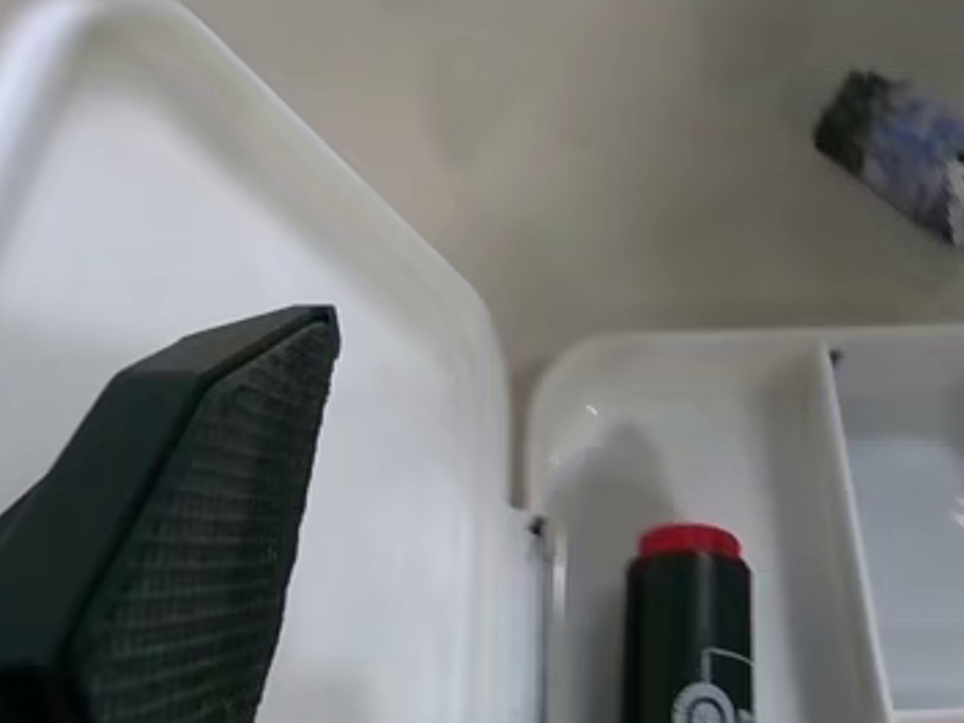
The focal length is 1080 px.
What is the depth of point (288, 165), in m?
0.14
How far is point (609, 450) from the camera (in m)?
0.18
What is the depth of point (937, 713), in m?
0.15
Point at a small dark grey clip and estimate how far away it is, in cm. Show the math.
Location: (924, 151)
Edges: (885, 201), (949, 109)
Size in pixels = √((949 - 885)² + (201 - 109)²) = 112 px
True size ≈ 2.2 cm
Distance = focal length × true size / size in pixels = 1080 × 2.2 / 112 = 21.2 cm
